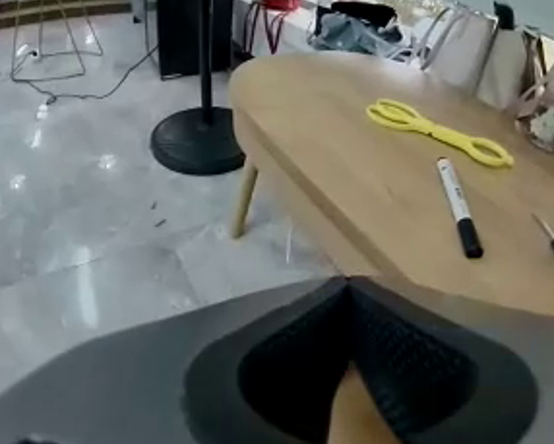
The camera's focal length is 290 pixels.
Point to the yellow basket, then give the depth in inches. I can't spot any yellow basket.
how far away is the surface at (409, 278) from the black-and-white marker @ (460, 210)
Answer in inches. 4 inches.
